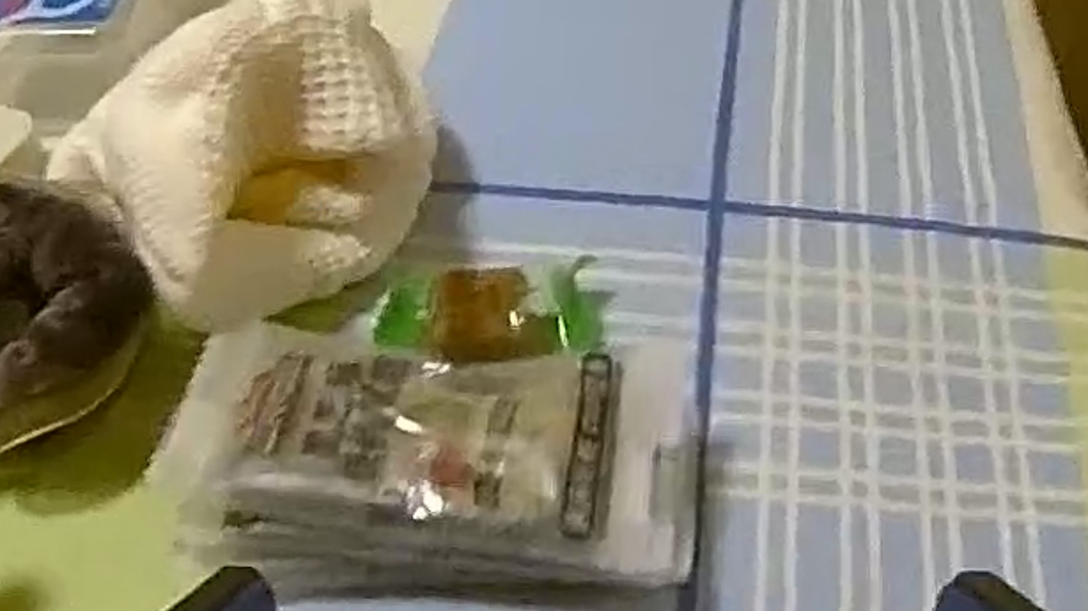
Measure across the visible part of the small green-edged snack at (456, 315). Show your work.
Real span ≈ 4.3 cm
Opposite edges: (375, 321), (601, 305)
Apparent span = √((601 − 375)² + (321 − 305)²) = 227 px
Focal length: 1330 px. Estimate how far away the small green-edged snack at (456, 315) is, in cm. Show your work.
Depth = focal length × real span / apparent span = 1330 × 4.3 / 227 = 25.2 cm
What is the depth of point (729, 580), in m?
0.221
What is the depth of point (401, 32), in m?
0.336
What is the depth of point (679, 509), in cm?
21.3
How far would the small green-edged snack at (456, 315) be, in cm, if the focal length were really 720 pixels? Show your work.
Depth = focal length × real span / apparent span = 720 × 4.3 / 227 = 13.6 cm
